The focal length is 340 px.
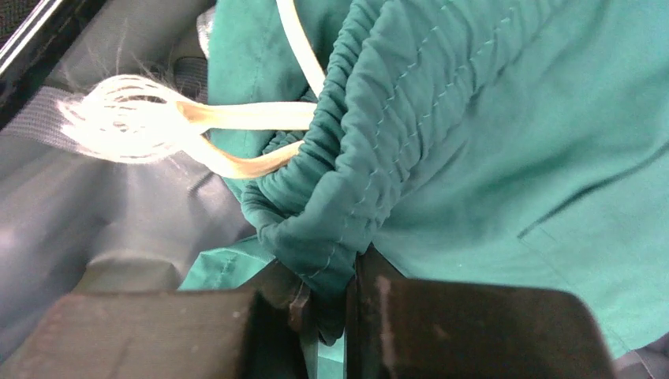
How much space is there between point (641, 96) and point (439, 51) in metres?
0.102

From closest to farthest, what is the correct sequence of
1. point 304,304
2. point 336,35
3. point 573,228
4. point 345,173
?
point 304,304, point 345,173, point 336,35, point 573,228

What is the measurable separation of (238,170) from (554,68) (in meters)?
0.141

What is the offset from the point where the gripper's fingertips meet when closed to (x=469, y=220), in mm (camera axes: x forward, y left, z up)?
(20, -75, 1)

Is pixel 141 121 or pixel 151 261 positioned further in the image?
pixel 151 261

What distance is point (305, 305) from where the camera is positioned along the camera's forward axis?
6.6 cm

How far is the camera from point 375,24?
12.1cm

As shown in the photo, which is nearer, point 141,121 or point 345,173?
point 345,173

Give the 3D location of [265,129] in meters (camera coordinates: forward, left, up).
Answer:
(0.139, 0.027, 0.024)

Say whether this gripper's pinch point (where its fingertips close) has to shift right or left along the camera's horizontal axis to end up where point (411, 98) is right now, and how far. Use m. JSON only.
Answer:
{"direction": "right", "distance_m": 0.035}

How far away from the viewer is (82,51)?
0.351 ft

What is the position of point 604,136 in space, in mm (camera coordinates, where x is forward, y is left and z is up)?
(157, -128, 24)

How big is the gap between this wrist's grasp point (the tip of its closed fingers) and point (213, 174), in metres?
0.073

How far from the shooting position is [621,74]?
0.147m

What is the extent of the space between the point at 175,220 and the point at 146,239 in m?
0.025

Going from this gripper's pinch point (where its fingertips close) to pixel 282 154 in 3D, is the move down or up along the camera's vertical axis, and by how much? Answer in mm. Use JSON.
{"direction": "up", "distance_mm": 31}

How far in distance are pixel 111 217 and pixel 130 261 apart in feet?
0.118

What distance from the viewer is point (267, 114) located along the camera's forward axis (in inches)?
5.22

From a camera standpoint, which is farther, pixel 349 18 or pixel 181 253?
pixel 181 253

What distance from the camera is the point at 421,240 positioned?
0.171m

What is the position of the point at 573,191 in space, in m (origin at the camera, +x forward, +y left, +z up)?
(0.165, -0.119, -0.002)

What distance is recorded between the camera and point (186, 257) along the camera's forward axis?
0.215m

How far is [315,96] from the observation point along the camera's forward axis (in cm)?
14.2

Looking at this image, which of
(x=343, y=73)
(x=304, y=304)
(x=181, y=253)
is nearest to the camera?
(x=304, y=304)

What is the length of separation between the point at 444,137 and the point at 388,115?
4.2 cm

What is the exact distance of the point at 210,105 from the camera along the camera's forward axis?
0.461 ft

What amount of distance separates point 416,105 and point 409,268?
3.56 inches
